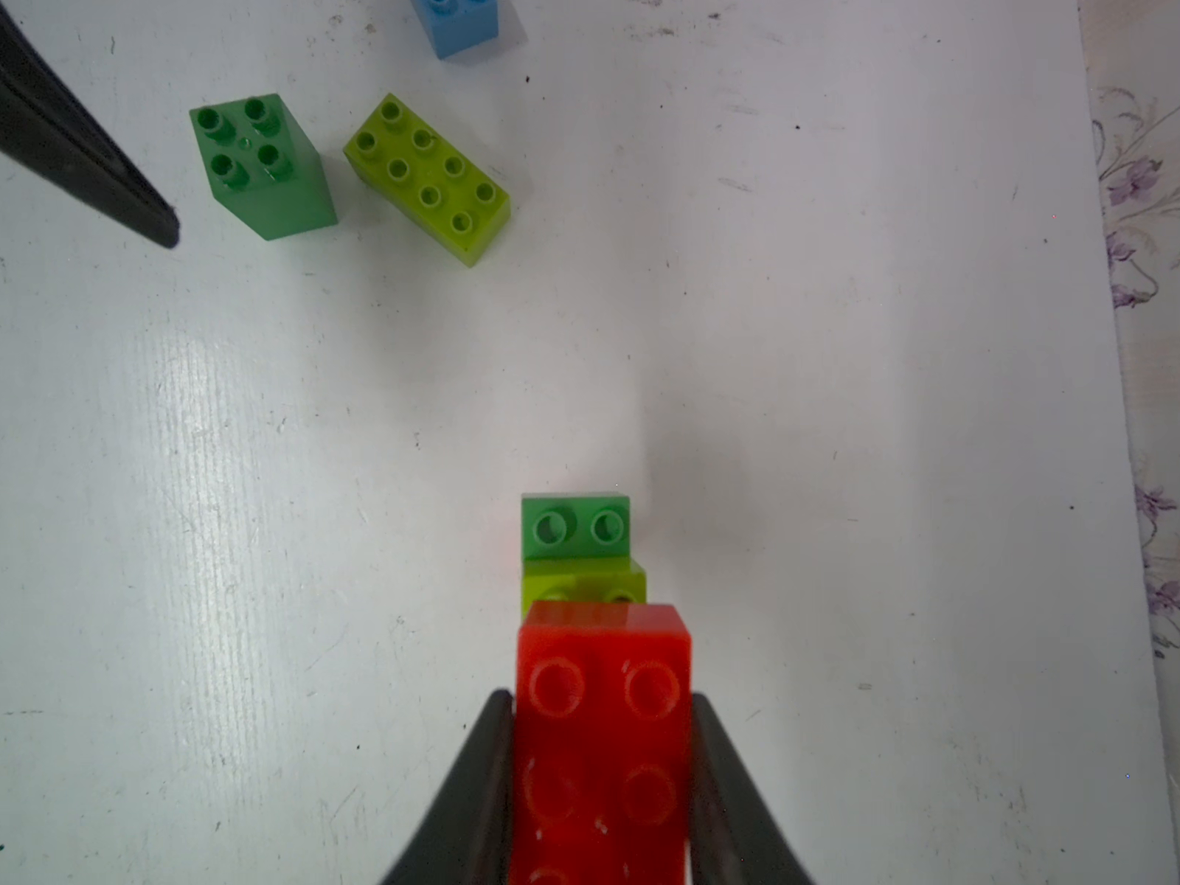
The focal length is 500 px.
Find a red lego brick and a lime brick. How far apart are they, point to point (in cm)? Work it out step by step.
Red lego brick: pixel (605, 656), depth ~ 8.7 cm
Lime brick: pixel (403, 158), depth ~ 21.2 cm
Difference in the image plane ~ 17.0 cm
Depth difference = 21.2 - 8.7 = 12.5 cm
Straight-line distance = sqrt(difference in the image plane**2 + depth difference**2) = sqrt(17.0**2 + 12.5**2) = 21.1 cm
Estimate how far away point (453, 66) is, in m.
0.236
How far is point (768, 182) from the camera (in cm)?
26.0
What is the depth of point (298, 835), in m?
0.218
